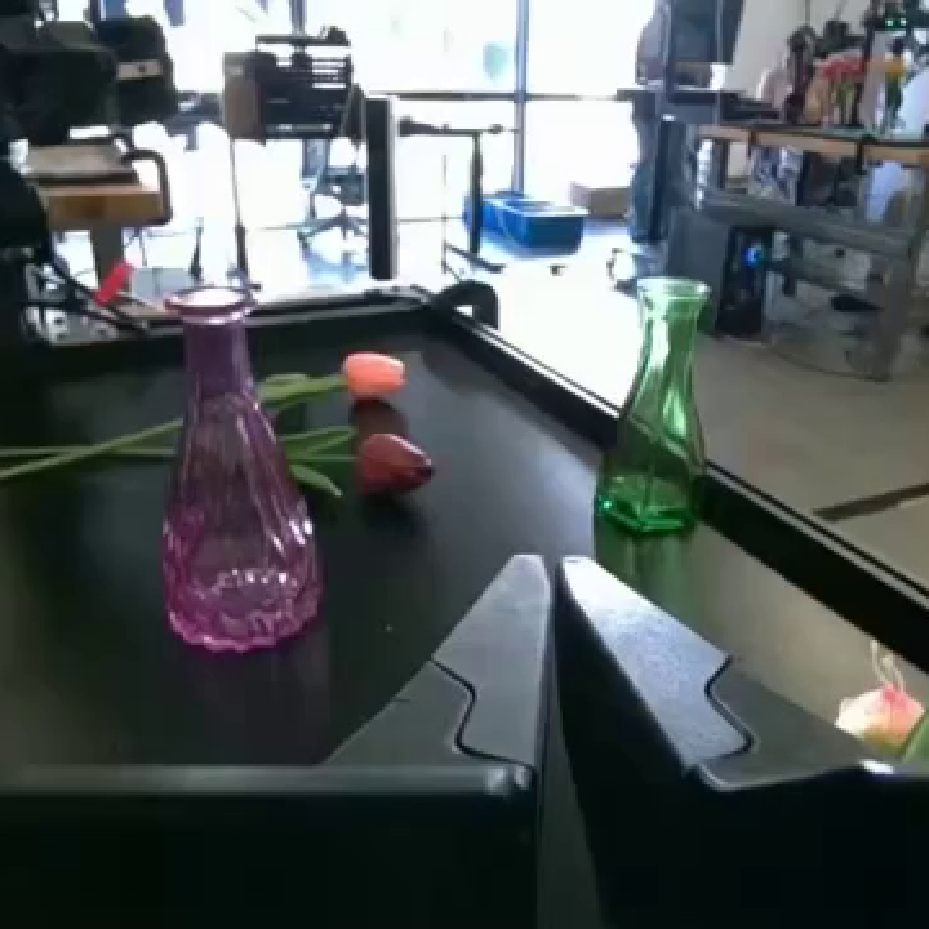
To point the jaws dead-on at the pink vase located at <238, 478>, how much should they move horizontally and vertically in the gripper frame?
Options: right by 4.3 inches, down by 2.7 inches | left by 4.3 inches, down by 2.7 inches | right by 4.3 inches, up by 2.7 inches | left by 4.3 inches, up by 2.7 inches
left by 4.3 inches, down by 2.7 inches
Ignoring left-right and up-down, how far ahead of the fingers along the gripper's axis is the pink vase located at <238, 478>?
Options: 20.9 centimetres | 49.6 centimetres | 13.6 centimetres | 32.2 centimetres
20.9 centimetres
